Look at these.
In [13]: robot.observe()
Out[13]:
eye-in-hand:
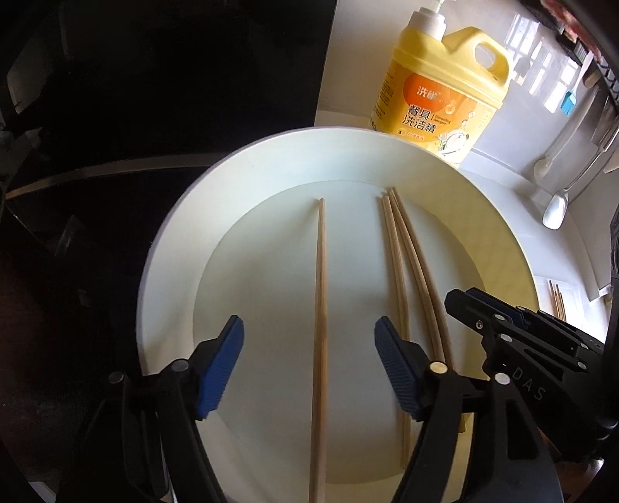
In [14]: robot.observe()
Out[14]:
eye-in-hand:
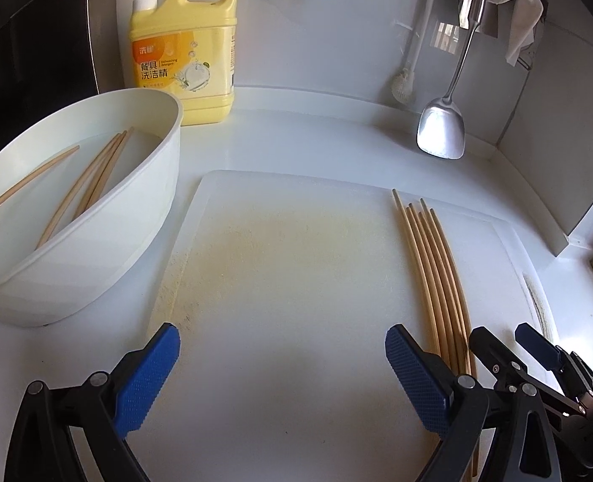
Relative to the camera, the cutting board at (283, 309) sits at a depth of 15 cm.
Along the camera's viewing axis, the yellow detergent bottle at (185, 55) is 24 cm out.
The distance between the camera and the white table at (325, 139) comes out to 33 cm.
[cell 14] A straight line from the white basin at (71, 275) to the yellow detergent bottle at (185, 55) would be 28 cm long.
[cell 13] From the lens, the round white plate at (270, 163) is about 17 cm away.
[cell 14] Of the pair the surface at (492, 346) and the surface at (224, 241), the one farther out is the surface at (224, 241).
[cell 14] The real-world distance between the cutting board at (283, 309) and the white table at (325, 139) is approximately 25 cm.
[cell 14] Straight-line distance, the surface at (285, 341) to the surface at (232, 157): 21 cm.
